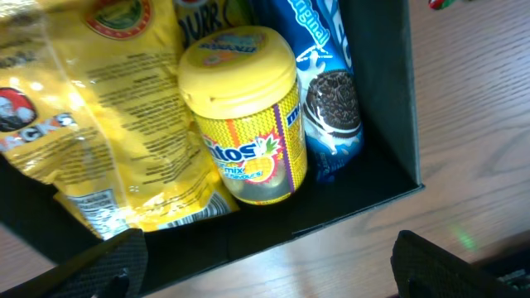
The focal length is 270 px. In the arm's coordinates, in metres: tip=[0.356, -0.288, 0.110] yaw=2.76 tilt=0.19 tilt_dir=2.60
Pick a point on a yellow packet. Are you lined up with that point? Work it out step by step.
Yellow packet: at (100, 136)
Going straight down, the gripper lands at: (247, 166)
Gap right in the image ≈ -0.067 m
Gap up in the image ≈ 0.020 m
Image right, in the arm's axes = (cos(yaw), sin(yaw)) = (cos(2.76), sin(2.76)) = (-0.928, 0.372)
Image up, in the arm's axes = (-sin(yaw), cos(yaw)) = (-0.372, -0.928)
Move = gap right × image right + gap up × image up = -0.067 × (-0.928, 0.372) + 0.020 × (-0.372, -0.928) = (0.055, -0.043) m
Goal = tip + move = (0.356, -0.288) + (0.055, -0.043) = (0.411, -0.331) m
Distance to move = √(0.055² + (-0.043)²) = 0.070 m
Lined up (within 0.02 m)? 0.070 ≥ 0.02, so no
